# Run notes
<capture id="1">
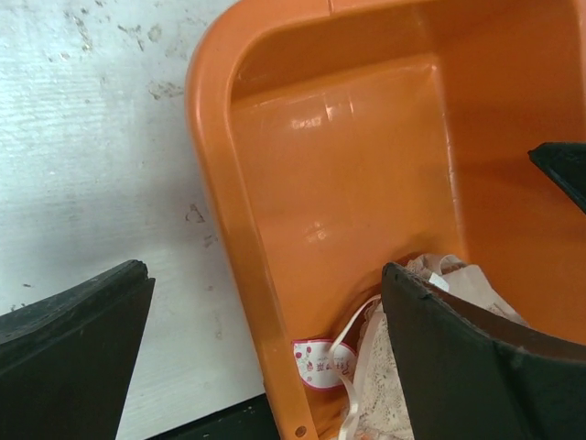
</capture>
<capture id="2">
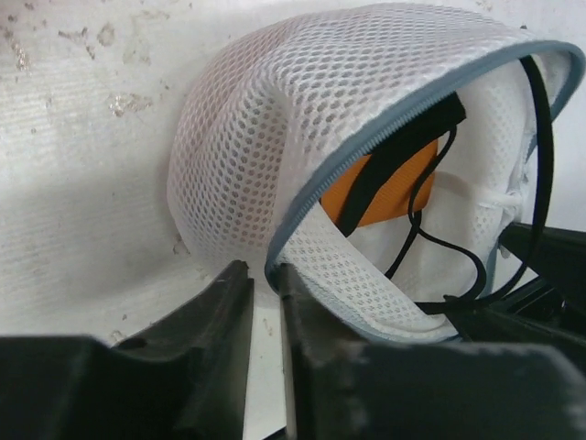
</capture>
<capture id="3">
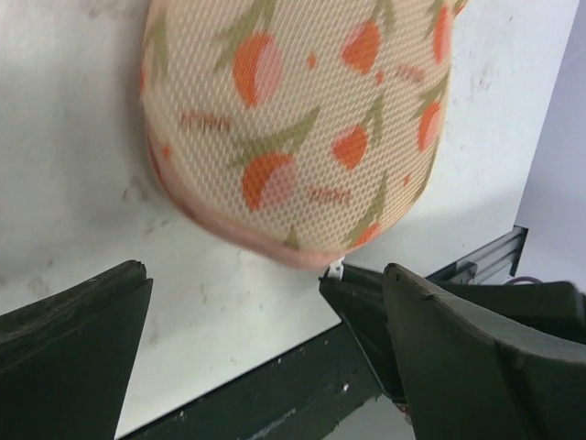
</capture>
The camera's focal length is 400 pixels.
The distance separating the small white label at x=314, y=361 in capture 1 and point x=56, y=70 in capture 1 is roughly 26.0 cm.
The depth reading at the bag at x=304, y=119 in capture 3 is 17.3 cm.
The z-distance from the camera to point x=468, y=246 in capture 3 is 53.5 cm.
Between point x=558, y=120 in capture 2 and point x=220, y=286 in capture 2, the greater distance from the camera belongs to point x=558, y=120 in capture 2.
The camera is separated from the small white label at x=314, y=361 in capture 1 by 30.8 cm.
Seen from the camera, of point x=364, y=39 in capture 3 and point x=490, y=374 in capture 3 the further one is point x=364, y=39 in capture 3.
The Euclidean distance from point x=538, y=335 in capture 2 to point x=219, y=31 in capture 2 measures 21.6 cm.
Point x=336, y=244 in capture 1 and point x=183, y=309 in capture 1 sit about 12.7 cm from each other.
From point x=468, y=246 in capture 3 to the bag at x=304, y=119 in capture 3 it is 43.6 cm.
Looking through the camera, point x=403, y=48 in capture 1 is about 30.3 cm away.
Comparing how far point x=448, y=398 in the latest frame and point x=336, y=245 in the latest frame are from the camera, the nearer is point x=448, y=398 in the latest frame.
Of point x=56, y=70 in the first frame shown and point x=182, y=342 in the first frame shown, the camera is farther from point x=182, y=342 in the first frame shown.
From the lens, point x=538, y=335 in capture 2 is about 17.5 cm away.
